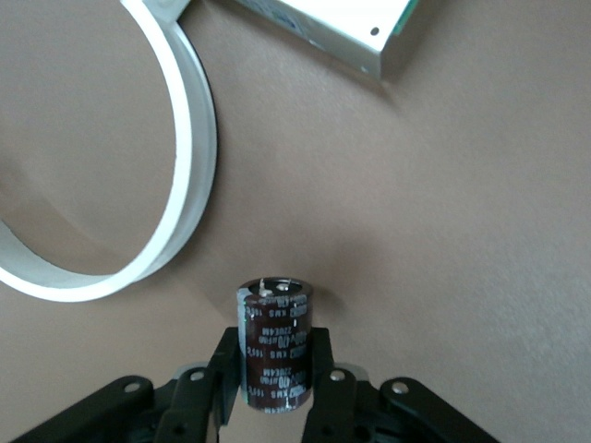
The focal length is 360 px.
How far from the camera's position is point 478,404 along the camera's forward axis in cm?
16.4

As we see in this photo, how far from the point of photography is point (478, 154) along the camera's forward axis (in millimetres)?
148

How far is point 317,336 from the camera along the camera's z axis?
15.0cm

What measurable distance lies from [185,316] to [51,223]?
3.74 inches

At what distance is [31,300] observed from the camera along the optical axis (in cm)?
21.5

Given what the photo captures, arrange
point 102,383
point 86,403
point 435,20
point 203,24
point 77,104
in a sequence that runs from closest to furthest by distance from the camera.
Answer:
point 86,403, point 435,20, point 203,24, point 77,104, point 102,383

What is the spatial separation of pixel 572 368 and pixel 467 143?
0.106 m

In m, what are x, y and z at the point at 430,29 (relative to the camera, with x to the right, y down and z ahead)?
(0.054, -0.080, 0.144)

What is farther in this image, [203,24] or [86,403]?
[203,24]

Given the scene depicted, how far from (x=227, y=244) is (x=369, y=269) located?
0.232 feet

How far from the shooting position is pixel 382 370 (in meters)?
0.171

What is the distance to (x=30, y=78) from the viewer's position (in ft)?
0.622

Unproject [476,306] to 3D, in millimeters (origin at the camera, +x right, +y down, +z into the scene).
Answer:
(78, 36, 157)

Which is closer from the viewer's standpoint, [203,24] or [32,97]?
[203,24]

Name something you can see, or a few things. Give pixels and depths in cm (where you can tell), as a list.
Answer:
- metal plate (355, 32): 11.5 cm
- capacitor (273, 343): 13.5 cm
- white ring (189, 156)

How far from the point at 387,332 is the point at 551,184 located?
94 millimetres

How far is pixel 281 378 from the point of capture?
0.137 m

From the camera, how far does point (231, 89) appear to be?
16.7 centimetres
